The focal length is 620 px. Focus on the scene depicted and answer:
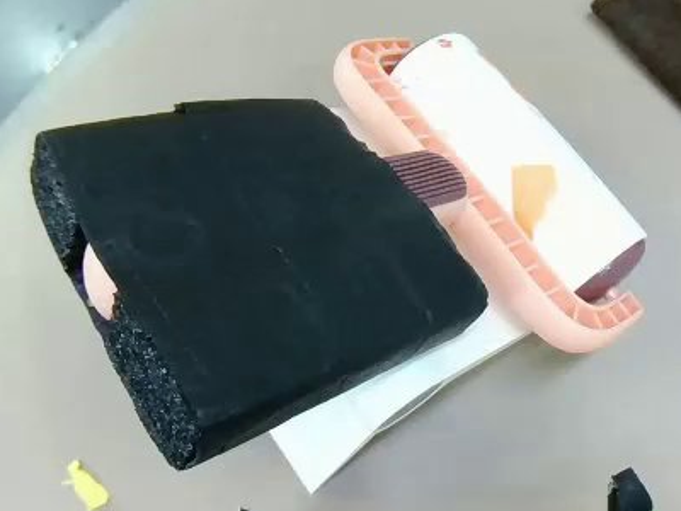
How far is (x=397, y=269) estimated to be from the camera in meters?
0.140

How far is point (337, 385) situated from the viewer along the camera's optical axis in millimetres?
120

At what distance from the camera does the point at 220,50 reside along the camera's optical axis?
0.997 feet

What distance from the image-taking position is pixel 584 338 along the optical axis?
173 millimetres

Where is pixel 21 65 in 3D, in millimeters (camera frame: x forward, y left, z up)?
(1208, 711, 431)

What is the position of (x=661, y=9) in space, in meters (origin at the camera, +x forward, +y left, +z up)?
(0.243, -0.146, 0.117)

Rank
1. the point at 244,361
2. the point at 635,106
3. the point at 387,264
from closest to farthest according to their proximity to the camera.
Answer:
the point at 244,361, the point at 387,264, the point at 635,106

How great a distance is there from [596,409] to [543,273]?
0.078 metres

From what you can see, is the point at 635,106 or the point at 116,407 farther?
the point at 116,407

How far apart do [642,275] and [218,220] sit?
0.179 m

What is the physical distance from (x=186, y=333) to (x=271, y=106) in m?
0.074

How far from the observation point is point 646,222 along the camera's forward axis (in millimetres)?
232

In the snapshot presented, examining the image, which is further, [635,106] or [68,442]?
[68,442]

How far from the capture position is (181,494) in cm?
25.0

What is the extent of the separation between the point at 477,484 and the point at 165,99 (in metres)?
0.236

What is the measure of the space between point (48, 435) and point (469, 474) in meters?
0.201

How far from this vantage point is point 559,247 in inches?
7.10

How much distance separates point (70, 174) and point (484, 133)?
13.1cm

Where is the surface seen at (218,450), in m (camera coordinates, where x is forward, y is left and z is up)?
(0.102, 0.021, -0.034)

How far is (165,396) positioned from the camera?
0.100 m

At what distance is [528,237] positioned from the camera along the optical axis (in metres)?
0.183

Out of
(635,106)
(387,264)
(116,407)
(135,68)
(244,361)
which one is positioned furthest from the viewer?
(135,68)

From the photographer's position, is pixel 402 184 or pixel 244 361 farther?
pixel 402 184
